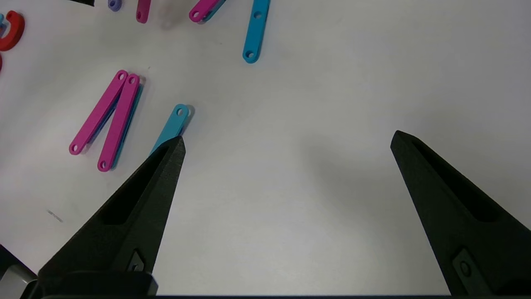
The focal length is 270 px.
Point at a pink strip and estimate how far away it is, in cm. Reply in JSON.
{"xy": [96, 116], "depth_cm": 34.9}
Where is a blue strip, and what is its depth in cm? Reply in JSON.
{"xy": [257, 13], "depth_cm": 31.7}
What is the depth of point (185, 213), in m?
0.30
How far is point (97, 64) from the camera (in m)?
0.39
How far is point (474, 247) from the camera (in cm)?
7.2
